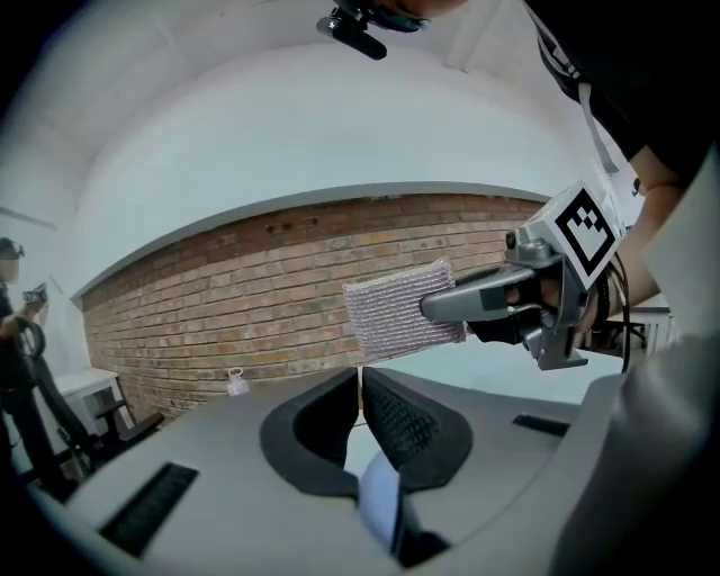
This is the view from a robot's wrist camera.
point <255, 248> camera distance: 64.6 cm
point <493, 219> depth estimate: 85.4 cm
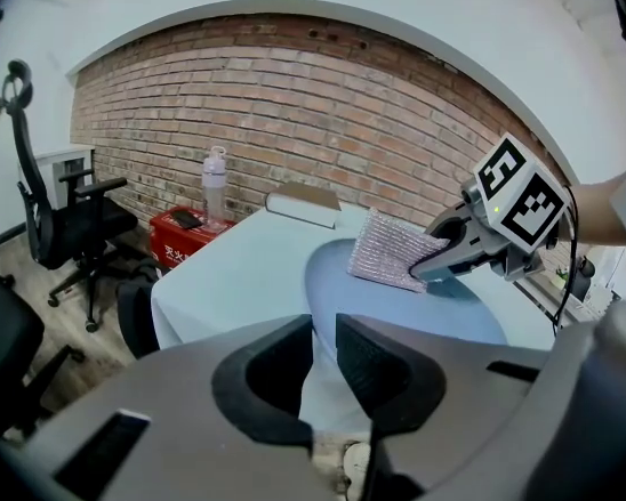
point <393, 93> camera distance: 45.1 cm
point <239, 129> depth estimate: 57.1 cm
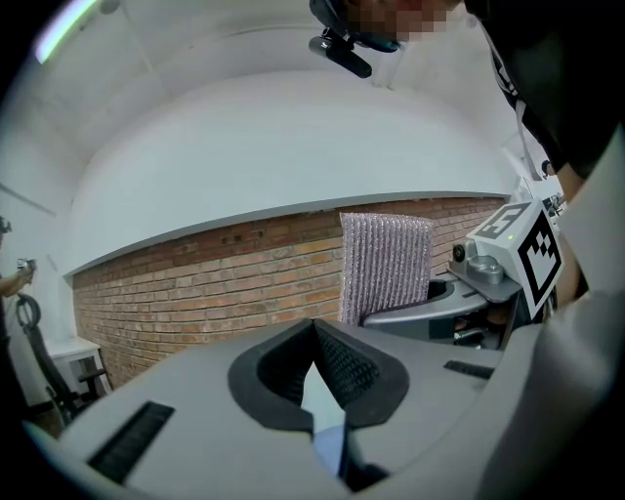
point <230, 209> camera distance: 59.3 cm
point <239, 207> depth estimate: 59.8 cm
